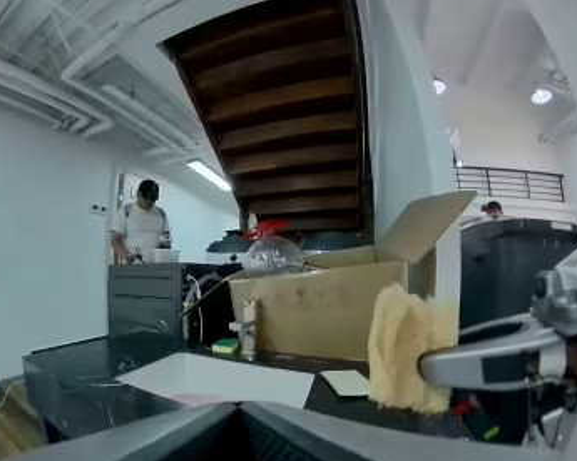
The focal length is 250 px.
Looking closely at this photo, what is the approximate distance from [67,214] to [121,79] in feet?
4.523

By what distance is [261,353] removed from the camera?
2.321ft

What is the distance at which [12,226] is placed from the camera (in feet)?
4.237

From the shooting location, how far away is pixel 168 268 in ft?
3.309

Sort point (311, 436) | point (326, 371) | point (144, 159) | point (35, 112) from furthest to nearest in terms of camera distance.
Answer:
point (144, 159), point (35, 112), point (326, 371), point (311, 436)

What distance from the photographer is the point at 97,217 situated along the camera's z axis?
2214 millimetres

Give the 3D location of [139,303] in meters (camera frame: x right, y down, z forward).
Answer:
(-0.697, 0.336, 1.016)

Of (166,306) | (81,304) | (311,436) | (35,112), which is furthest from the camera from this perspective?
(81,304)

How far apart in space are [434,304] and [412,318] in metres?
0.025

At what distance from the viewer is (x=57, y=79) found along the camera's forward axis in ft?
4.740

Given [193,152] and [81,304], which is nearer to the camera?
[81,304]

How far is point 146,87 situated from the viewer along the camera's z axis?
2009mm

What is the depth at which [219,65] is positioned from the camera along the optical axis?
5.811 ft

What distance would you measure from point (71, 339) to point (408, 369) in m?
2.759

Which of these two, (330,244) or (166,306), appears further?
(330,244)

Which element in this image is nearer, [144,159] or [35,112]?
[35,112]

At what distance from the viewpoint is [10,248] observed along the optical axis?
4.119ft

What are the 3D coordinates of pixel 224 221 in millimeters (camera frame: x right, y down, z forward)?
(-1262, -204, 4987)

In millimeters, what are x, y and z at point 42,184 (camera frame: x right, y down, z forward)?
(-2139, -518, 1605)

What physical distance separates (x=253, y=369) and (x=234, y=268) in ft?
3.154

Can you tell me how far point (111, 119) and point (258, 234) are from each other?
84.60 inches

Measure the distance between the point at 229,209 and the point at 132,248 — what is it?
10.471 feet

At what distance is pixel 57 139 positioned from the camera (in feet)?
5.818
